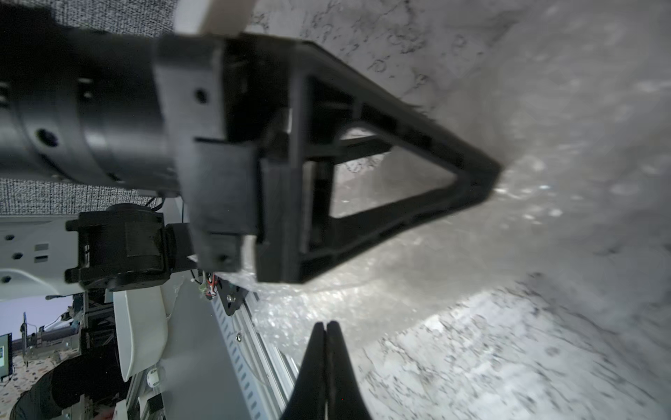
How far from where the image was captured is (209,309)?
403mm

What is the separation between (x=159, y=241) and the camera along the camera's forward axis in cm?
29.2

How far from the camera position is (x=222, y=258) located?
0.076 metres

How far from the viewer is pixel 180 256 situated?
1.029ft

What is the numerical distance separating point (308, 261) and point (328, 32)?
0.758 ft

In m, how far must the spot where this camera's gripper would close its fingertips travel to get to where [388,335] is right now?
0.104

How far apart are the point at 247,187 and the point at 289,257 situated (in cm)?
2.3

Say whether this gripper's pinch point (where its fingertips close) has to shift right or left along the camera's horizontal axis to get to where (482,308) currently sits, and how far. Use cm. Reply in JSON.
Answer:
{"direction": "right", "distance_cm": 9.2}

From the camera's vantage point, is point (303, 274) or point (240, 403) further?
point (240, 403)

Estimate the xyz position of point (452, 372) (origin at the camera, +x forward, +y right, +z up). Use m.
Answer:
(0.150, 0.080, -0.100)

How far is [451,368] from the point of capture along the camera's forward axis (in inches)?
5.93

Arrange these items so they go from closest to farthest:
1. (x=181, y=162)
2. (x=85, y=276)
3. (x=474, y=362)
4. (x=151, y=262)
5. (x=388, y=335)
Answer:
(x=181, y=162), (x=474, y=362), (x=388, y=335), (x=85, y=276), (x=151, y=262)

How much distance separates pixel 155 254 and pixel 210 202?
28.1cm

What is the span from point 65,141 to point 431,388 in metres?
0.222

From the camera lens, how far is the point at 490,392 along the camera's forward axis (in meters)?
0.137

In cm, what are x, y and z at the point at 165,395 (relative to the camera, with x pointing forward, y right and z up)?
(56.7, -38.9, -43.0)

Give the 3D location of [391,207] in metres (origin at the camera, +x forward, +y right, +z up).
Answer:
(0.087, 0.024, -0.001)

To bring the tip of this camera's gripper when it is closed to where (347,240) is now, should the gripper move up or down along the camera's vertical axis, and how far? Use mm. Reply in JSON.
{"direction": "up", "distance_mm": 39}

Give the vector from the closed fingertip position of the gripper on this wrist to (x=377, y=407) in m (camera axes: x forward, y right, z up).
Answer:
(0.089, 0.039, -0.097)

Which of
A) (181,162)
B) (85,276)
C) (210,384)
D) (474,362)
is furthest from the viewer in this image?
(210,384)

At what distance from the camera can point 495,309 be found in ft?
0.446

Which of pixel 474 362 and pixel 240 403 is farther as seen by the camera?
pixel 240 403

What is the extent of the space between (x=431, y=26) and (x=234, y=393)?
0.460 m

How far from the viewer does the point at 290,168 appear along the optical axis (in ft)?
0.193

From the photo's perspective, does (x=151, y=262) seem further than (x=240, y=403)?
No

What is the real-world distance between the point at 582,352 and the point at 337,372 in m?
0.130

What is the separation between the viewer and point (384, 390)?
7.10 inches
